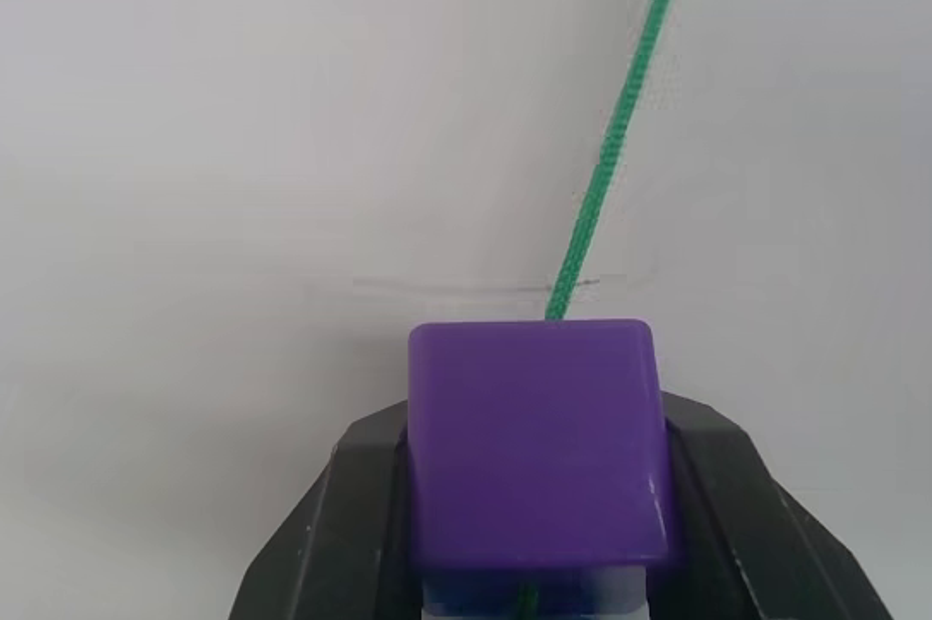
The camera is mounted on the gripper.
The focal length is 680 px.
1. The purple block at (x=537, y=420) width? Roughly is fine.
Probably around 3cm.
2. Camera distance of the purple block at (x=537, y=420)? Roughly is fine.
Depth: 7cm.
